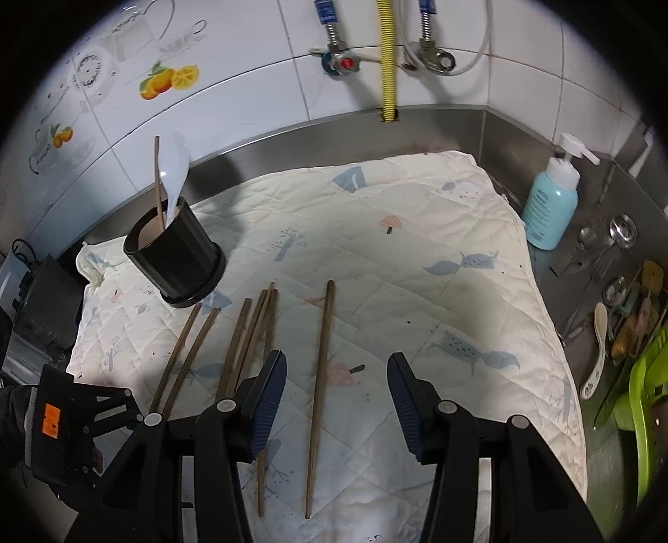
How far away from the viewer does the black holder at pixel (175, 259) sit? Measure in centimeters. Round it.
Approx. 25 centimetres.
Who's closer to the camera, the spot at (495, 386) or the spot at (285, 183)?
The spot at (495, 386).
Estimate the distance that separates the single chopstick at pixel (321, 375) and the white spoon at pixel (175, 167). Measure in centimeters. Round it.
Approx. 29 centimetres.
Give the depth of the spot at (512, 302) relative to the camera. Measure in centimeters. Round it.
Approx. 23 centimetres.
i need the depth for the white spoon at pixel (175, 167)
Measure in centimeters. Round it.
Approx. 24 centimetres.
How far back from the lens is the single chopstick at pixel (321, 375)? Measure in centimeters. Round it.
Approx. 22 centimetres.
